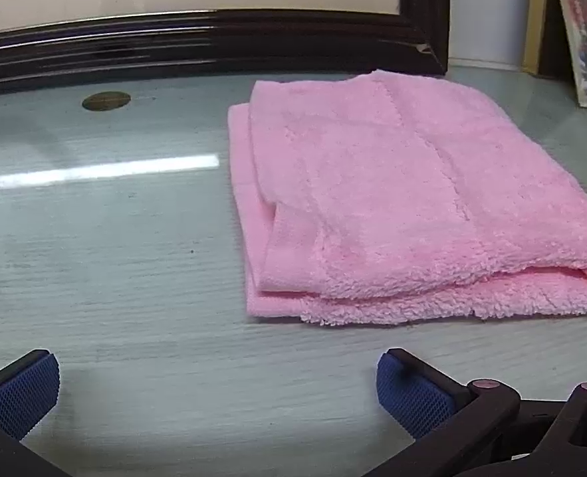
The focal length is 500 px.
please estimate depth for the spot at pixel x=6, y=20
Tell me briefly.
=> About 30.1 cm from the camera.
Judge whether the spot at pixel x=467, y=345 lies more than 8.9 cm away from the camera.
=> Yes
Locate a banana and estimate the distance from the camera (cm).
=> I can't spot any banana.
